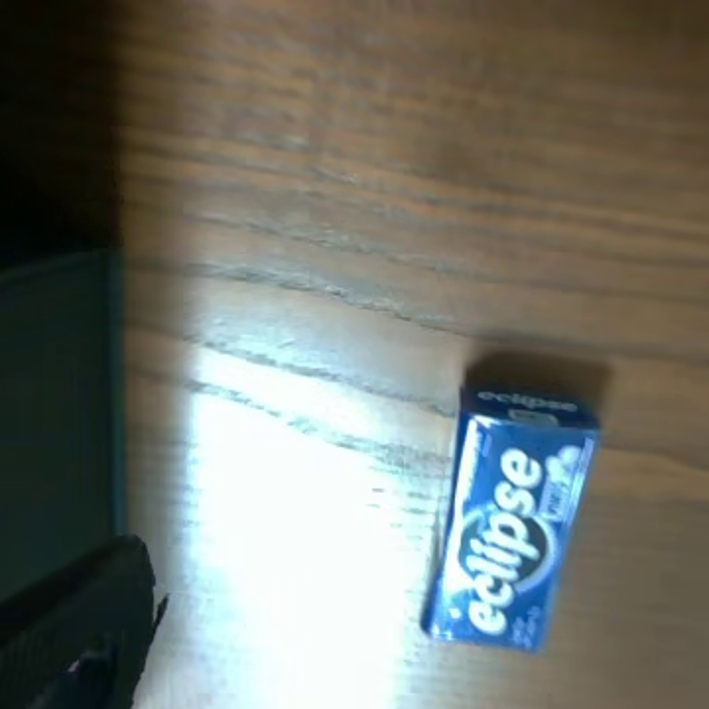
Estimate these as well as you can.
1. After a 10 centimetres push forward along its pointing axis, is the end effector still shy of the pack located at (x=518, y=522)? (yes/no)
No.
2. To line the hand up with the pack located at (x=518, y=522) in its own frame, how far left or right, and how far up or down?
Right: 2.5 centimetres; down: 4.7 centimetres.
